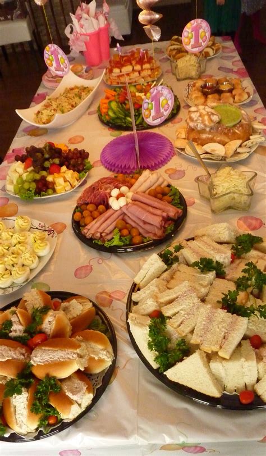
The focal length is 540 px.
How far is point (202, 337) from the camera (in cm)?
119.0
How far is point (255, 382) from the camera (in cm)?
115.3
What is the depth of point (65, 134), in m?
2.046
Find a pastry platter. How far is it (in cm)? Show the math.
Position in the image: (191, 86)
Opposite edges: (183, 95), (253, 92)
Span in pixels = √((253 - 183)² + (95 - 92)²) = 70 px
Physical span ≈ 26.8 cm
Distance = focal length · physical span / span in pixels = 540 · 26.8 / 70 = 206.7 cm
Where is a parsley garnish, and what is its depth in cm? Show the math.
Position in the image: (163, 344)
Opposite edges: (151, 318), (174, 364)
Span in pixels = √((174 - 151)² + (364 - 318)²) = 51 px
Physical span ≈ 11.3 cm
Distance = focal length · physical span / span in pixels = 540 · 11.3 / 51 = 119.6 cm
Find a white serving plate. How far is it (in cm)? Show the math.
Position in the image: (59, 90)
Opposite edges: (29, 123), (103, 73)
Span in pixels = √((103 - 29)² + (123 - 73)²) = 89 px
Physical span ≈ 34.6 cm
Distance = focal length · physical span / span in pixels = 540 · 34.6 / 89 = 209.9 cm
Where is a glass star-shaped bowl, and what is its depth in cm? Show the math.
Position in the image: (227, 195)
Opposite edges: (198, 192), (252, 195)
Span in pixels = √((252 - 198)² + (195 - 192)²) = 54 px
Physical span ≈ 15.5 cm
Distance = focal length · physical span / span in pixels = 540 · 15.5 / 54 = 155.0 cm
